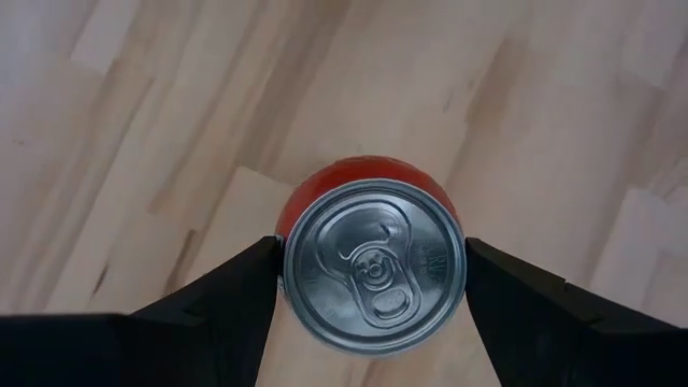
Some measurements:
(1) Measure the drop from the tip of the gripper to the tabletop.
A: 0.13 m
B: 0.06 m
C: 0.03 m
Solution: A
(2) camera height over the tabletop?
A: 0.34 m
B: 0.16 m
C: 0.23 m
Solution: C
